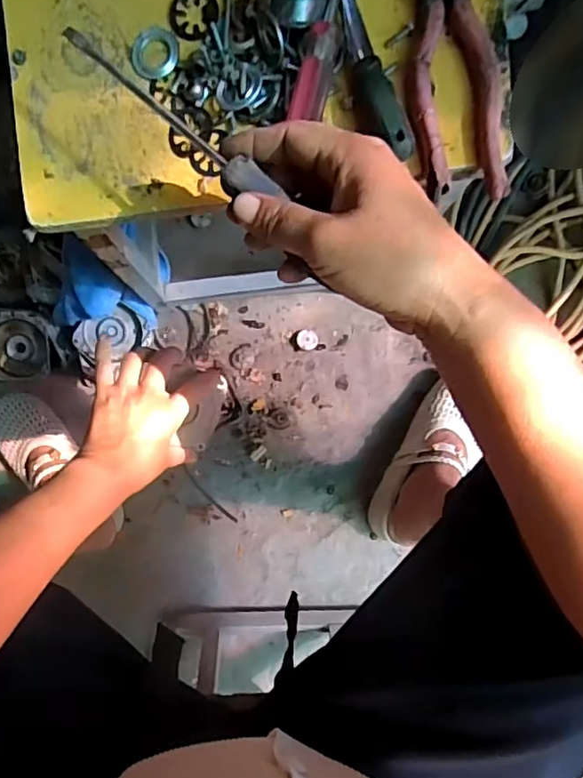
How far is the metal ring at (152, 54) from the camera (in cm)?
39.8
